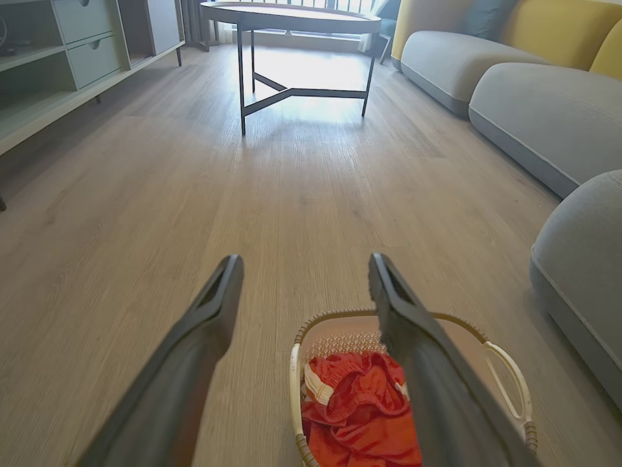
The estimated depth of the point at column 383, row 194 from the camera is 1.089 meters.
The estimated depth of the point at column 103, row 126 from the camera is 1.394 meters.
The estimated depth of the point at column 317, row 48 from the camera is 3.164 meters.
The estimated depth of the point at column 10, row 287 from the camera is 0.703 meters.
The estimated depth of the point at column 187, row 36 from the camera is 2.796 meters.
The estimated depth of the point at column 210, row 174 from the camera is 1.127 meters.
